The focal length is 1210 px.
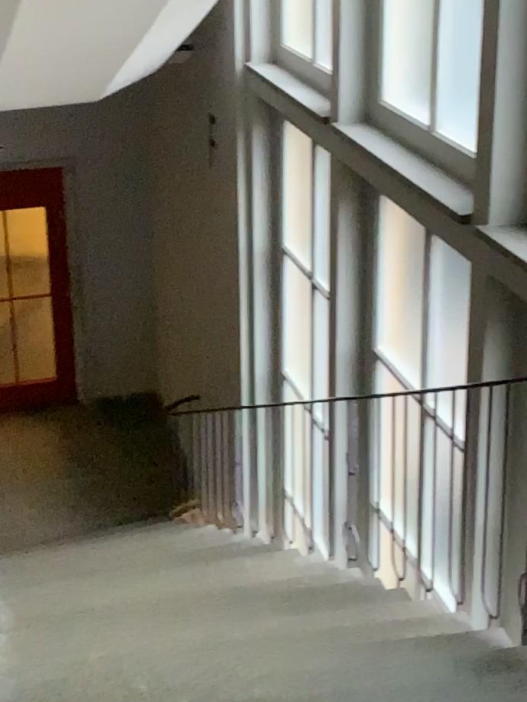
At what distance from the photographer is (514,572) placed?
3705mm

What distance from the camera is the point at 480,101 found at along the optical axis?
4129 mm

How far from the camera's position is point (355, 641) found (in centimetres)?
397

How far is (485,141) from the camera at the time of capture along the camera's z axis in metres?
4.17

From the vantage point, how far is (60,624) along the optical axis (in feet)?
14.7

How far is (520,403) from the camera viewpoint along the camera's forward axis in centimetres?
375
